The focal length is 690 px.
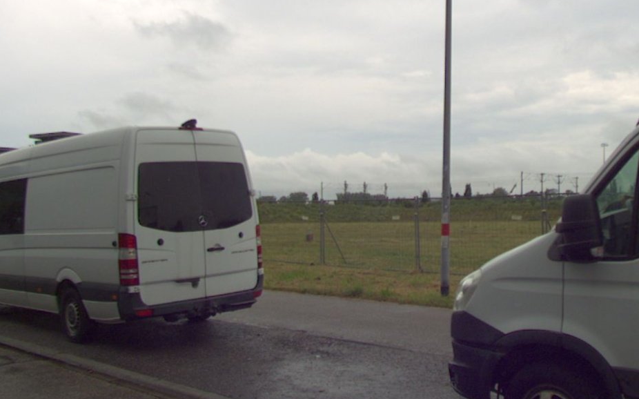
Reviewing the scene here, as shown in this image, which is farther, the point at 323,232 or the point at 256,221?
the point at 323,232

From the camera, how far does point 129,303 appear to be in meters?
7.87

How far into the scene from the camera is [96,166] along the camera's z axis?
842 cm

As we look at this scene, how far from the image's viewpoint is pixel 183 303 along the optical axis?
819 cm

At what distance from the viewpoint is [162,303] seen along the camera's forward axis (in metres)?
8.02

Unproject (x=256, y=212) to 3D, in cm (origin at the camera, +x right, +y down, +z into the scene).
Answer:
(-81, 17, 908)

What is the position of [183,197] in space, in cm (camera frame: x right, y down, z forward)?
(-158, -2, 827)

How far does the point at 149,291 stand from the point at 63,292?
6.61 feet

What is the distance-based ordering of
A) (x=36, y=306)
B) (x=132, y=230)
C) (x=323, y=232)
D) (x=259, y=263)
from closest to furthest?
1. (x=132, y=230)
2. (x=259, y=263)
3. (x=36, y=306)
4. (x=323, y=232)

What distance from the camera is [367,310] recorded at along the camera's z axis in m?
10.9

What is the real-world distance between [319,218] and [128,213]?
463 inches

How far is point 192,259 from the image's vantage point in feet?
27.2

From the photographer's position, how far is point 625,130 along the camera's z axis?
370 centimetres

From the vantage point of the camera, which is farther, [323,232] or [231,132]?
[323,232]

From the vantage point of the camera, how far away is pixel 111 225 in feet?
26.5

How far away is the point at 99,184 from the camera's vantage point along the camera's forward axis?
835 cm

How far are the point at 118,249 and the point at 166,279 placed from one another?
623 mm

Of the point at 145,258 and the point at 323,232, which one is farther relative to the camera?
the point at 323,232

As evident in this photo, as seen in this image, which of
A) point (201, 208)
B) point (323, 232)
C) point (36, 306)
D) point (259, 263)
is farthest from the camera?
point (323, 232)

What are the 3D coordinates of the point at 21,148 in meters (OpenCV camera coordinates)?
(-4.38, -0.73, 10.57)

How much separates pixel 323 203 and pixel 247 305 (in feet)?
36.0

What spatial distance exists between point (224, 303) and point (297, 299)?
3864 millimetres

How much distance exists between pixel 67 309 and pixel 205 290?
1.90 metres
